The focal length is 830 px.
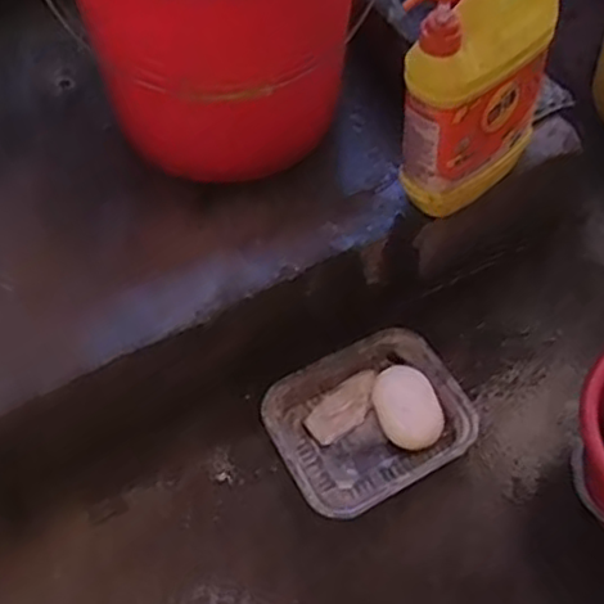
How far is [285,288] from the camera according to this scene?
0.766m

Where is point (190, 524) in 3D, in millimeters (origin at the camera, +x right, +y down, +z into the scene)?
(-100, 202, 762)

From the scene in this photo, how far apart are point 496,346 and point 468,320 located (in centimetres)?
4.1

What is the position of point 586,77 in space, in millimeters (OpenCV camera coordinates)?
(407, -320, 1159)

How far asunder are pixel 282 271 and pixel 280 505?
213mm

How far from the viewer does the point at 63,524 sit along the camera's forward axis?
758mm

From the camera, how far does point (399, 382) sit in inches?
32.30

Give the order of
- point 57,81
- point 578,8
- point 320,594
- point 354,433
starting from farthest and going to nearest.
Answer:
1. point 578,8
2. point 57,81
3. point 354,433
4. point 320,594

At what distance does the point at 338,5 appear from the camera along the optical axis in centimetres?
85.3

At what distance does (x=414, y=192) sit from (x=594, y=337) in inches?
10.98

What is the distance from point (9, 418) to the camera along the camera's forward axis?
2.298ft

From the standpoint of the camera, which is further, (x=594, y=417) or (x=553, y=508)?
(x=553, y=508)

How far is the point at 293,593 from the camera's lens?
0.731m

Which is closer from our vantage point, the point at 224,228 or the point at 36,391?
the point at 36,391

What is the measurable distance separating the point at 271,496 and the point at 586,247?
460mm

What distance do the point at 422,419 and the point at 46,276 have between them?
407 mm

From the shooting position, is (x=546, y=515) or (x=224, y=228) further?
(x=224, y=228)

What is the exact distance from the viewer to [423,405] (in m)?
0.804

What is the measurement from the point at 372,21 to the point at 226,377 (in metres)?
0.477

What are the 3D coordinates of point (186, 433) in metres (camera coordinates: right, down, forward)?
(-0.109, 0.126, 0.802)

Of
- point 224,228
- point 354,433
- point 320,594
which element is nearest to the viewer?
point 320,594

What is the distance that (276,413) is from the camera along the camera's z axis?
2.613 ft

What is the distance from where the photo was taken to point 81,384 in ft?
2.349
